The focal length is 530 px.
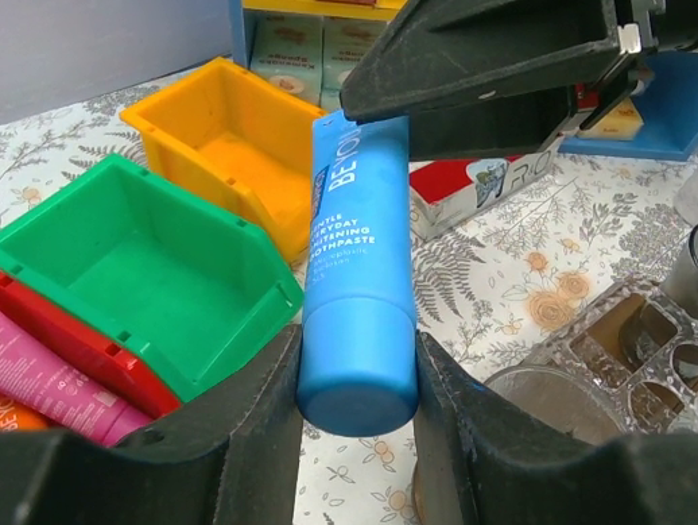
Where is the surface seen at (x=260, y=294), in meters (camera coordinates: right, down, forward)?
(-0.069, 0.026, 0.416)

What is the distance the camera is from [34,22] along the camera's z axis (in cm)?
51.8

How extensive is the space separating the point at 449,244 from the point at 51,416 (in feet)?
1.115

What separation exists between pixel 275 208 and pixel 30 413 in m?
0.255

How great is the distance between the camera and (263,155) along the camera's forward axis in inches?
21.07

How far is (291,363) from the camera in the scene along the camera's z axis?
117mm

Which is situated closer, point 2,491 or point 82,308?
point 2,491

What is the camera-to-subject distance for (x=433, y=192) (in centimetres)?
46.5

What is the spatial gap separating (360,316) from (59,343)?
282 millimetres

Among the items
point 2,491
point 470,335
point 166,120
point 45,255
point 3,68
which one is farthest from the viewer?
point 3,68

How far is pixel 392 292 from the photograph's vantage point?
129 mm

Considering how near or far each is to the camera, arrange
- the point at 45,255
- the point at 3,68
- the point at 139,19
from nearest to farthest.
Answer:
the point at 45,255, the point at 3,68, the point at 139,19

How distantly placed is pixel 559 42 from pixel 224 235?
28.1 cm

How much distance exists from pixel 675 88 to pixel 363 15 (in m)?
0.392

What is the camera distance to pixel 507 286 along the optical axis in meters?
0.466

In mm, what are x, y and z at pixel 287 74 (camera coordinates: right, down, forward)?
(-59, -181, 519)

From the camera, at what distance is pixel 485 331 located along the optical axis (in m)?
0.435

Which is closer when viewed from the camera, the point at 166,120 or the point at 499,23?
the point at 499,23

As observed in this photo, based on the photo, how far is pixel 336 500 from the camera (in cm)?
34.3

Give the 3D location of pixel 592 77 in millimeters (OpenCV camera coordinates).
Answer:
(72, -54, 154)

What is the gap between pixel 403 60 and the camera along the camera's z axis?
165 mm

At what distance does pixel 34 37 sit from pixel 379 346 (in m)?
0.567

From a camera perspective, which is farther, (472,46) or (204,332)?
(204,332)
